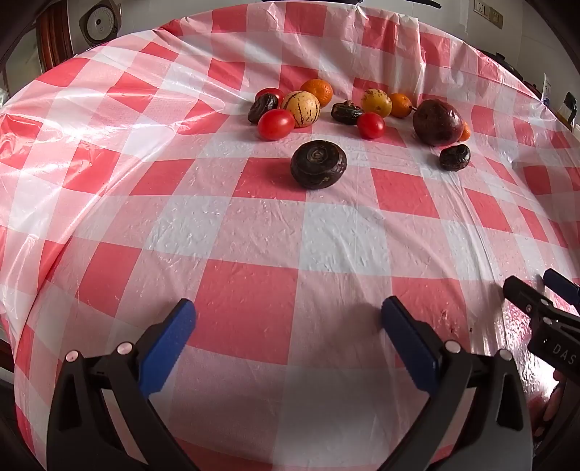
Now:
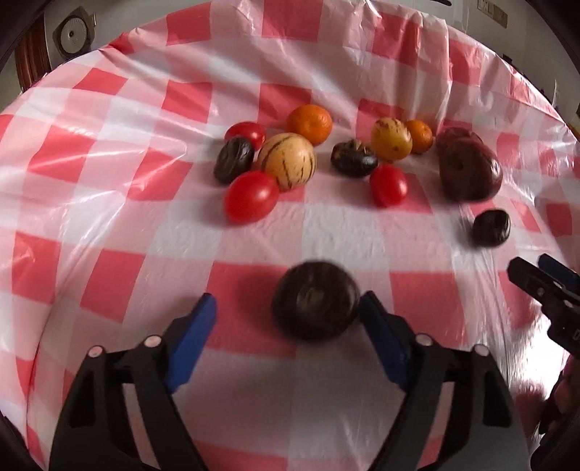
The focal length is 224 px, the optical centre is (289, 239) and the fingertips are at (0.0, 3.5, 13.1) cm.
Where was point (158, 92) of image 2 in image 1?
[203, 66]
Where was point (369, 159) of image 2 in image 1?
[358, 111]
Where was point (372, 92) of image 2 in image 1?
[363, 73]
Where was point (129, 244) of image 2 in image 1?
[180, 156]
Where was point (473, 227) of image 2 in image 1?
[440, 157]
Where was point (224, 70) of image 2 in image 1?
[255, 53]
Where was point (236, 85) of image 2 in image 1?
[263, 65]
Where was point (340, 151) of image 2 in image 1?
[337, 106]
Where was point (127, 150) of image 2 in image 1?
[182, 98]
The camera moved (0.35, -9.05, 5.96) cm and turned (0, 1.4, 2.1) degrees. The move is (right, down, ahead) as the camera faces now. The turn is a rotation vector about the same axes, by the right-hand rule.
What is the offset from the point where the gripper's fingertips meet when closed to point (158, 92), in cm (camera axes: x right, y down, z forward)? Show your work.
Same point in image 1: (203, 66)
Lens distortion: too large to triangulate
Depth by eye ~ 17.9 cm
Right of the camera ~ -14.8 cm
Down from the camera ~ -16.6 cm
From the fingertips = (right, down, depth) - fingertips = (-14.8, -16.6, 17.9) - (0.0, 3.5, 13.1) = (-14.8, -20.1, 4.8) cm
Between the fingers? no
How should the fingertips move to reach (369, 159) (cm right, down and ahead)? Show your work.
Same point in image 1: (358, 111)
Lens distortion: too large to triangulate
Depth by eye ~ 17.8 cm
Right of the camera ~ 7.0 cm
Down from the camera ~ -7.0 cm
From the fingertips = (right, down, depth) - fingertips = (7.0, -7.0, 17.8) - (0.0, 3.5, 13.1) = (7.0, -10.5, 4.7) cm
Between the fingers? no
